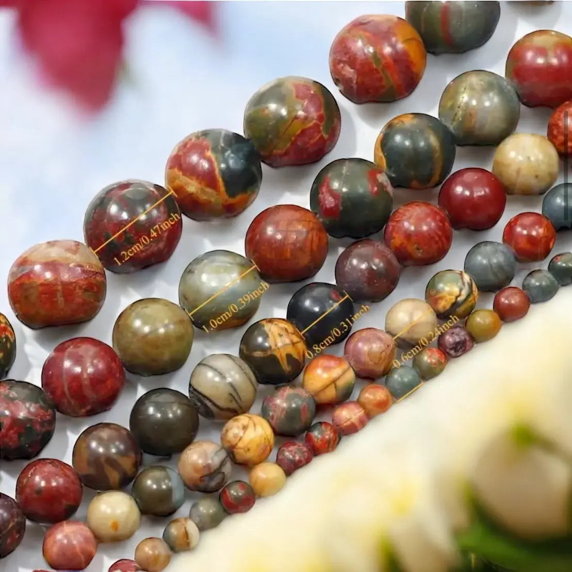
Next, the distance between the red jasper bead near (83, 377) and the cream colored bead near (113, 516).
0.7 in
Between the large round bead near (56, 283) and the small round bead near (48, 491), how far is it?
1.0 in
Would the large round bead near (56, 283) go between two walls 1 in apart?
1: Yes
2: No
1: Yes
Edge to edge, how wide is the red jasper bead near (83, 377)?
0.4 in
What's the distance from my viewpoint to the cream colored bead near (113, 516)?
1: 5.1 in
2: 10.8 in
1: 5.1 in
Give me the depth of the small round bead near (48, 491).
1: 5.0 in
2: 2.7 in
1: 5.0 in
